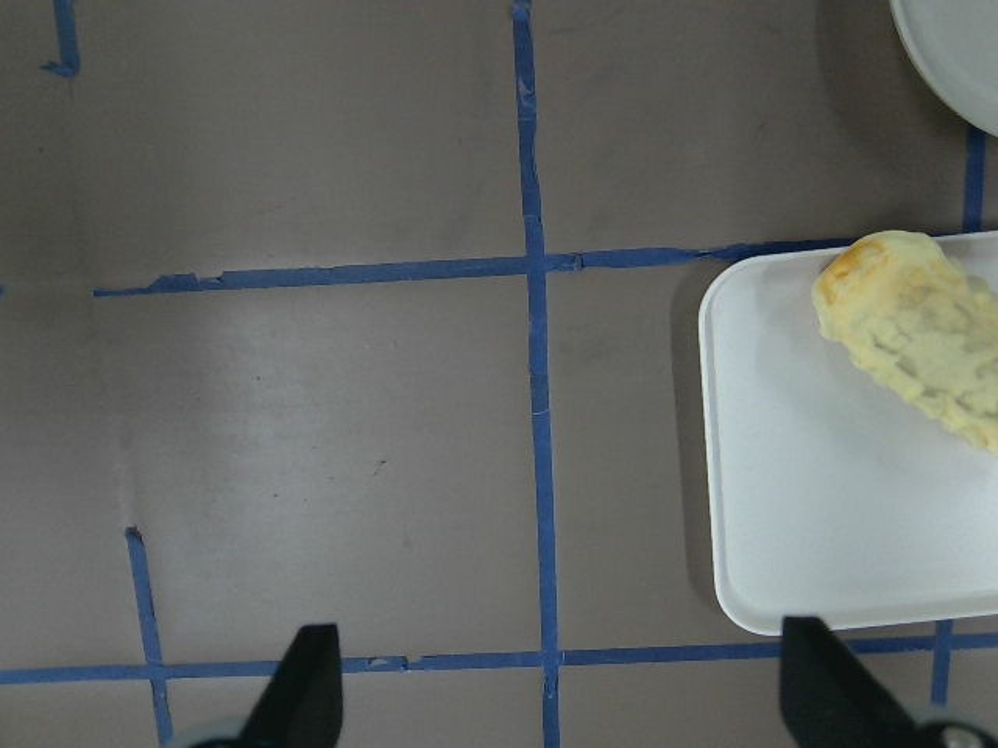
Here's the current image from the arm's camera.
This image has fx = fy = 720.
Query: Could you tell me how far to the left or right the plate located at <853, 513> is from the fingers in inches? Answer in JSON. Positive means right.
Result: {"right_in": 7.5}
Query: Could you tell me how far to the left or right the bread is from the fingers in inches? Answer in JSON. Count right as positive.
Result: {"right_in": 7.5}
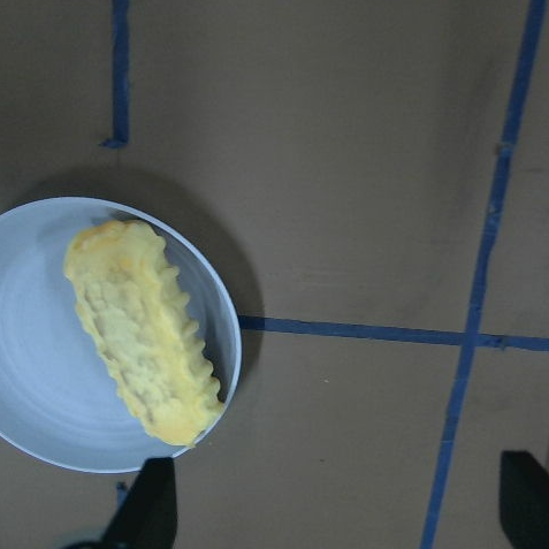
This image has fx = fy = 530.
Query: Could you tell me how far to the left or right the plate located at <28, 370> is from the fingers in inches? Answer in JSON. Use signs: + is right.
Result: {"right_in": -8.1}
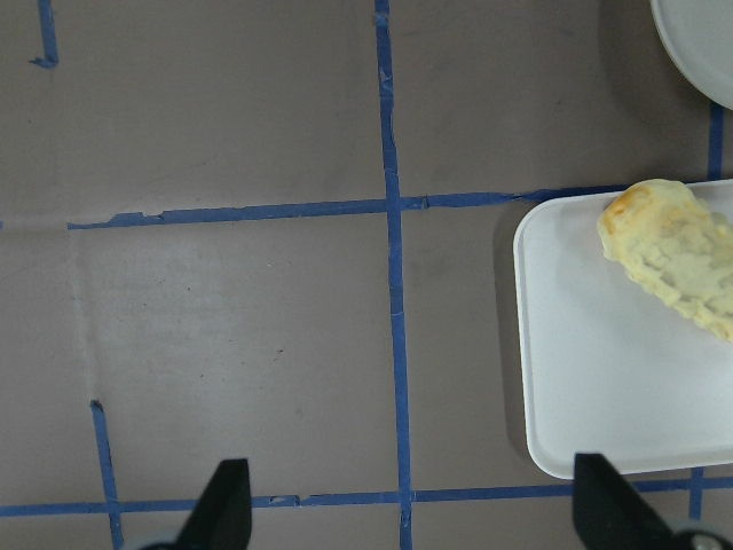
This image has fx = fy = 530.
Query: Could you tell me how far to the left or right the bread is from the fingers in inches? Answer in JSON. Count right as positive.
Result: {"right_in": 7.1}
